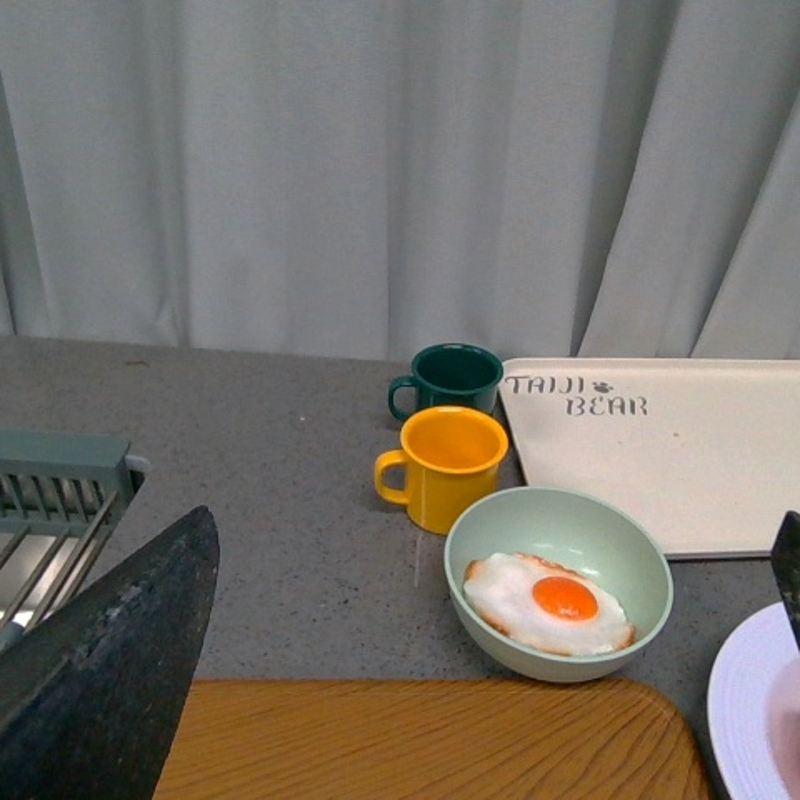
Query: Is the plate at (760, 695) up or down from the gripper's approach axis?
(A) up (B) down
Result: B
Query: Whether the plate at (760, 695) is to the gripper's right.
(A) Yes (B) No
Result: A
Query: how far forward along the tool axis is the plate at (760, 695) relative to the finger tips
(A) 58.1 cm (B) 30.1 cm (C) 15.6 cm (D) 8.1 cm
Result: C
